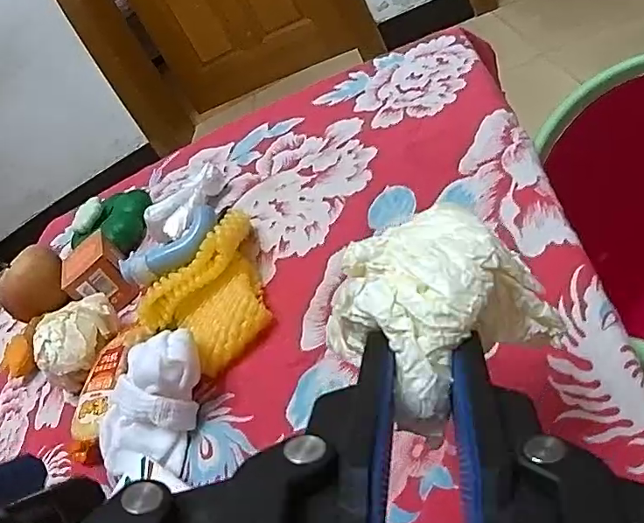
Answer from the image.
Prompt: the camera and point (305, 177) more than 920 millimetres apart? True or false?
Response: false

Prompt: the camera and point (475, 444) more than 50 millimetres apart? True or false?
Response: true

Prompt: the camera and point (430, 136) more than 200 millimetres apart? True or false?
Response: true

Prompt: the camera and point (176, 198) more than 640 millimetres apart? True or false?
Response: false

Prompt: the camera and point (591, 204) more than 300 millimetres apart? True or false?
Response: true

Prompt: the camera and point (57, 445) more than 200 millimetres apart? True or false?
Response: true

